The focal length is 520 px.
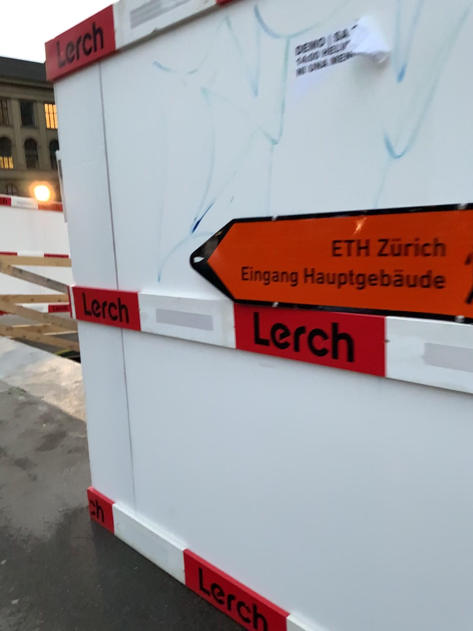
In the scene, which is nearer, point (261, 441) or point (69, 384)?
point (261, 441)

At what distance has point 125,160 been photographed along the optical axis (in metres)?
1.88

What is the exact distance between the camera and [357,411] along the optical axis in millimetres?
1323

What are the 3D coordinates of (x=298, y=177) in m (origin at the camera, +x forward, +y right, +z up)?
(1.35, 0.16, 0.34)

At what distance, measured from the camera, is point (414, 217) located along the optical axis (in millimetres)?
1141

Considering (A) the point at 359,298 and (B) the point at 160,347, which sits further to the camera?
(B) the point at 160,347

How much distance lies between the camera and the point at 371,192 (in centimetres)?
121

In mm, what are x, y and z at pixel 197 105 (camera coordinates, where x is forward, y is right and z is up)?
(1602, -118, 620)

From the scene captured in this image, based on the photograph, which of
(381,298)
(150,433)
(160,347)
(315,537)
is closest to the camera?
(381,298)

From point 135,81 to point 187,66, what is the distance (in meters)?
0.26

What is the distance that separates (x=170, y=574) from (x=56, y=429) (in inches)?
68.5

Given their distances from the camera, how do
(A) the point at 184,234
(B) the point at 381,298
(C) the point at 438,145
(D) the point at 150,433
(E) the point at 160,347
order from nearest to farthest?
(C) the point at 438,145 < (B) the point at 381,298 < (A) the point at 184,234 < (E) the point at 160,347 < (D) the point at 150,433

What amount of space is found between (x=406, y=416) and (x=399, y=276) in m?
0.33

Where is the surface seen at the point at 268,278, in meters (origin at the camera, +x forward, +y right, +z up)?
(1.44, 0.09, 0.08)

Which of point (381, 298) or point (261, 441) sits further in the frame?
point (261, 441)

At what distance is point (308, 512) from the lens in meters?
1.54

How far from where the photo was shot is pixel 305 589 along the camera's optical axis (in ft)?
5.24

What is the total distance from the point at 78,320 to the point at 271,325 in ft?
3.75

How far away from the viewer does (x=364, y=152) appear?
122cm

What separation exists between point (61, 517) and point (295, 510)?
142cm

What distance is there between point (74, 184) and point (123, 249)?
0.41 metres

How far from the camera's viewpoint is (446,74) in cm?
106

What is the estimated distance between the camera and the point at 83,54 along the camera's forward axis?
1956 mm
